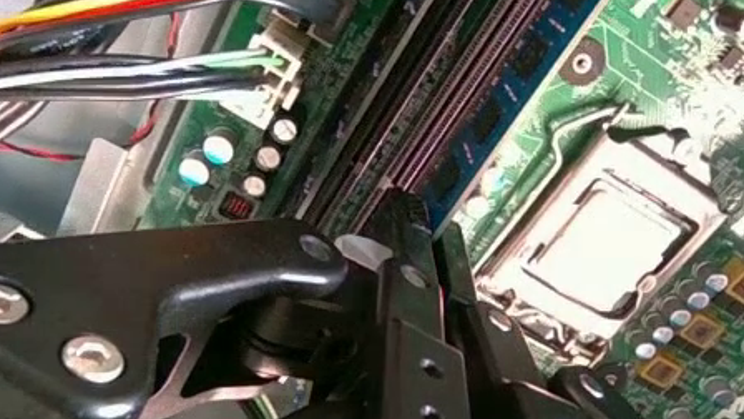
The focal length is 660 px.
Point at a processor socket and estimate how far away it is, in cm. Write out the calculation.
Pixel: (625, 218)
Edges: (535, 311), (676, 163)
Span in the image = √((676 − 535)² + (311 − 163)²) = 204 px
Physical span ≈ 5.7 cm
Depth = focal length × physical span / span in the image = 660 × 5.7 / 204 = 18.4 cm
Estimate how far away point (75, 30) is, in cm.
11.6
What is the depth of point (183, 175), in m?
0.176
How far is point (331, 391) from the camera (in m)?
0.114
